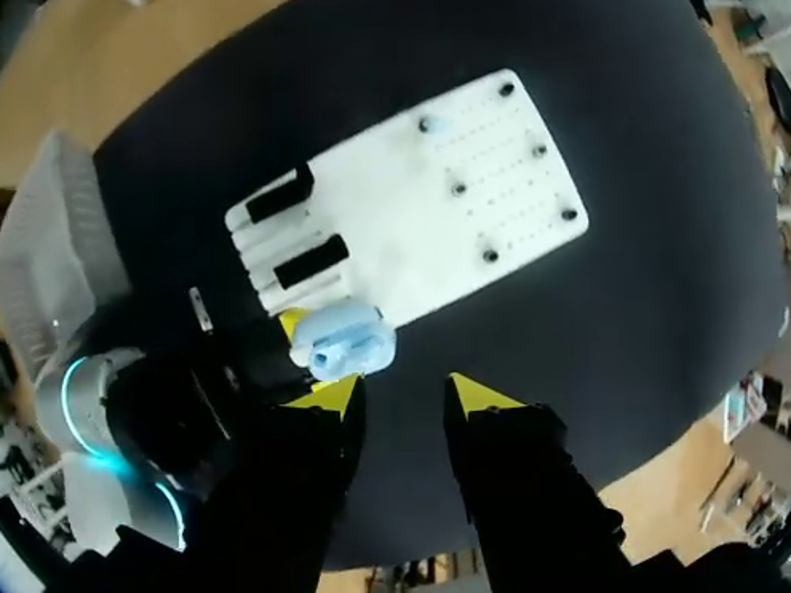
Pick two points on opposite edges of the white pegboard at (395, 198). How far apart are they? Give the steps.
Real size ≈ 16.3 cm
Endpoints: (362, 133), (448, 304)
Size in pixels = √((448 − 362)² + (304 − 133)²) = 191 px
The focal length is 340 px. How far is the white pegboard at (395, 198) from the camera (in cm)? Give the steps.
Depth = focal length × real size / size in pixels = 340 × 16.3 / 191 = 29.0 cm
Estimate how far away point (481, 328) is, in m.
0.29
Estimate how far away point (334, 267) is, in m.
0.28
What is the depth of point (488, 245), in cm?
28.0
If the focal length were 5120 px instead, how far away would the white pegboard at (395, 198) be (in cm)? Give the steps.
Depth = focal length × real size / size in pixels = 5120 × 16.3 / 191 = 436.9 cm
